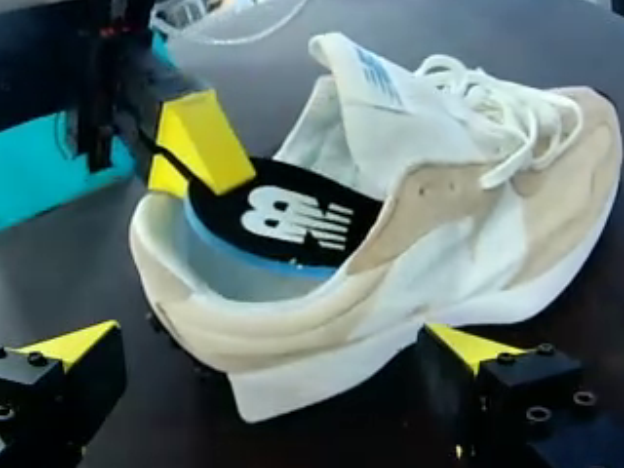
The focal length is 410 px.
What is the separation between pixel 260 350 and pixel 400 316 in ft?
0.192

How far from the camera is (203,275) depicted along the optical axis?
166 millimetres

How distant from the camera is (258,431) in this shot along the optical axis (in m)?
0.203

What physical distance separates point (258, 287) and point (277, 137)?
0.886ft

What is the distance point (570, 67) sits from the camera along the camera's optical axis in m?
0.328

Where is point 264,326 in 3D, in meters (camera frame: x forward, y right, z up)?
(0.157, -0.018, -0.036)

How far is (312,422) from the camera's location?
0.199 meters

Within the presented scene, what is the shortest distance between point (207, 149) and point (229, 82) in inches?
18.19

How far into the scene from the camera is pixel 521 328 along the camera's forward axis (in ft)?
0.637

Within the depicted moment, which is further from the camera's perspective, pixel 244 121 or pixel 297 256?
pixel 244 121

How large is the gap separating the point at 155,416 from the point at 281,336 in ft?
0.420

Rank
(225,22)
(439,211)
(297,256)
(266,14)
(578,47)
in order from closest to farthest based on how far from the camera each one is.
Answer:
1. (439,211)
2. (297,256)
3. (578,47)
4. (266,14)
5. (225,22)

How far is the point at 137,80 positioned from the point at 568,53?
1.356 feet

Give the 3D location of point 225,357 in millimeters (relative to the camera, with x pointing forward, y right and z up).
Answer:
(167, -35, -53)

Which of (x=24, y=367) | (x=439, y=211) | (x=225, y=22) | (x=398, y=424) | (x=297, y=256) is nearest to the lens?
(x=24, y=367)

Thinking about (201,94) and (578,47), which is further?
(578,47)

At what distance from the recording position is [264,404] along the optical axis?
0.188 meters

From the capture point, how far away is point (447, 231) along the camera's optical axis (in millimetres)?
142

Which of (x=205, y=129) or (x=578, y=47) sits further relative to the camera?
(x=578, y=47)

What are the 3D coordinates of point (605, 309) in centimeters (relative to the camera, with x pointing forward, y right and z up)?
(18.0, 15.8, -4.6)

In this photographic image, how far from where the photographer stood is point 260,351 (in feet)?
0.537

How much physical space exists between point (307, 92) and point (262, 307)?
353mm

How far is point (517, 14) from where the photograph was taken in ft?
1.429
